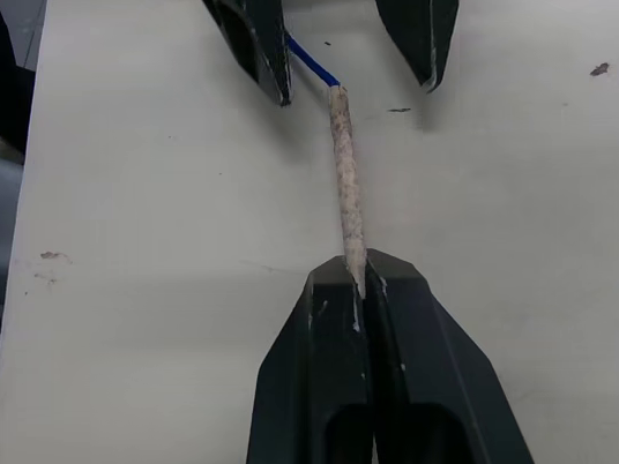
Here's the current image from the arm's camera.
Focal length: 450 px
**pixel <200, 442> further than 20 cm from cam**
no

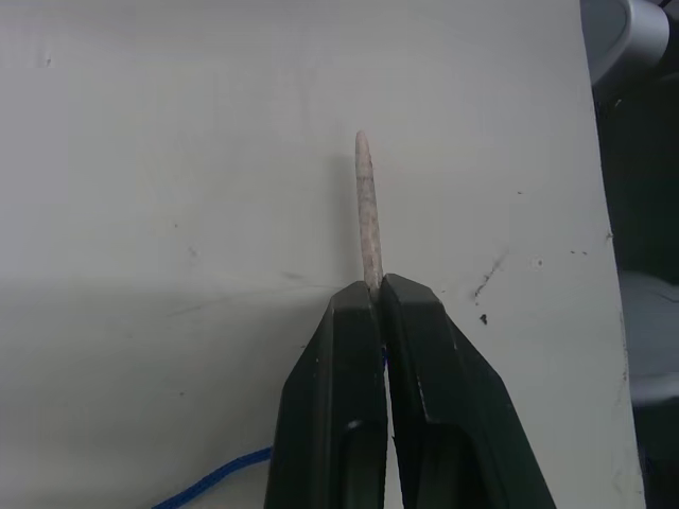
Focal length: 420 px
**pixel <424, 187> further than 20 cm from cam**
no

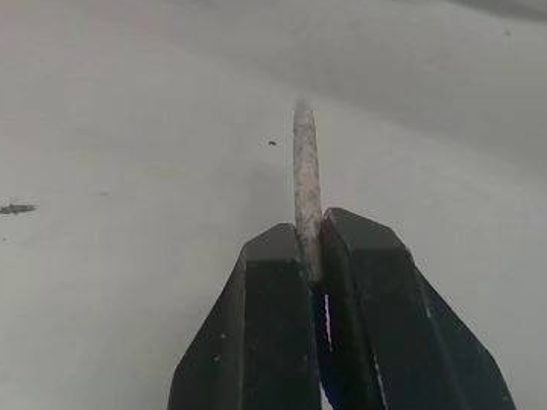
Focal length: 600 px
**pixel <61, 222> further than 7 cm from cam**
yes

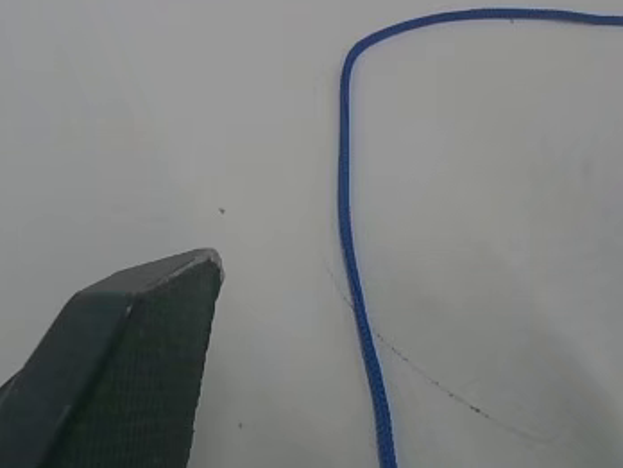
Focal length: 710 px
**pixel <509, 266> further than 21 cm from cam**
no

